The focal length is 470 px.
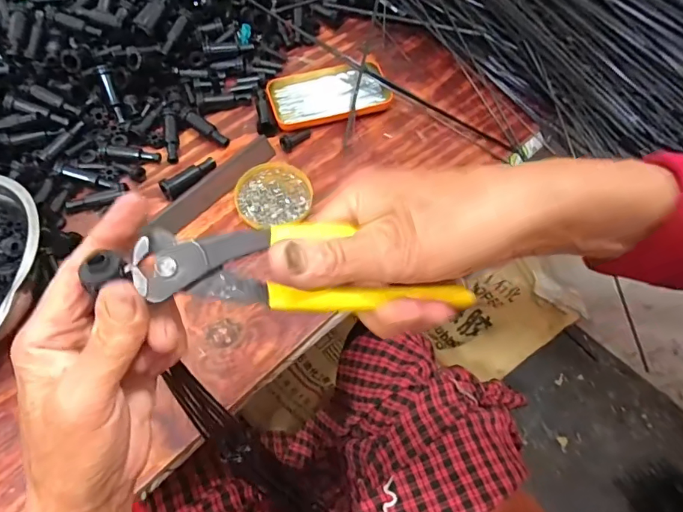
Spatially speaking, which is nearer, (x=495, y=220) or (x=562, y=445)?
(x=495, y=220)

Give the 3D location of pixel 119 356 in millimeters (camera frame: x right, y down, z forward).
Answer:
(-98, 44, 200)

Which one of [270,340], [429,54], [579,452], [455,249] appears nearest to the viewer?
[455,249]

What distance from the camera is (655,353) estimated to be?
1141 millimetres

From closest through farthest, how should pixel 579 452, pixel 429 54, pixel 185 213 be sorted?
pixel 185 213
pixel 429 54
pixel 579 452

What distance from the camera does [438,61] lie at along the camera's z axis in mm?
635

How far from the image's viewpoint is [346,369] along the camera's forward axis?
0.678 m

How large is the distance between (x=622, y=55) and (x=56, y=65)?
0.637 m

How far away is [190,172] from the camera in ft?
1.679

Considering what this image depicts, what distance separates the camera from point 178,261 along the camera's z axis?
204 millimetres

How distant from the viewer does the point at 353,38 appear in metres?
0.649

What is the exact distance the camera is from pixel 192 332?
44.2 cm

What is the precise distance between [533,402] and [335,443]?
72.3cm

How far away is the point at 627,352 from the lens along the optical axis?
120.1cm

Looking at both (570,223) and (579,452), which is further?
(579,452)

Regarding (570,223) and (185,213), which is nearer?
(570,223)

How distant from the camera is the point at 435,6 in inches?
23.63

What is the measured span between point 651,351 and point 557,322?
201mm

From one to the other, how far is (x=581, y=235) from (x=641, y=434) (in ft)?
3.848

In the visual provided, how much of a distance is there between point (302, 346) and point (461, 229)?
0.904ft

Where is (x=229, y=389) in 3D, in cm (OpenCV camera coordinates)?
(-10.1, 12.0, 41.8)

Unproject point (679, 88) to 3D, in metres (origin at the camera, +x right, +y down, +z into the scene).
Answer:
(0.358, -0.179, 0.530)

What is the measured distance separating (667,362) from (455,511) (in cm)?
88.3
